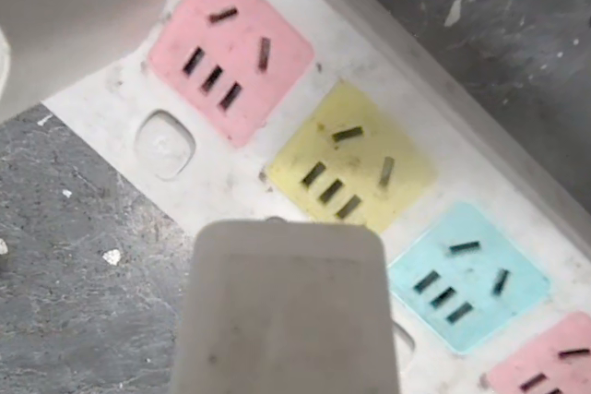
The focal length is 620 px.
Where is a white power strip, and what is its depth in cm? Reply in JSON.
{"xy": [278, 107], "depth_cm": 16.4}
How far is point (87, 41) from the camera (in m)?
0.136
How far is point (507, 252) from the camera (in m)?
0.165
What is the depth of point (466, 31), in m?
0.169
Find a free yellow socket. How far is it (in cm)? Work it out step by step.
Location: (352, 168)
Endpoints: (301, 123), (399, 213)
Size in pixels = √((399 - 301)² + (213 - 123)²) = 133 px
Actual size ≈ 3.5 cm
Depth = focal length × actual size / size in pixels = 620 × 3.5 / 133 = 16.3 cm
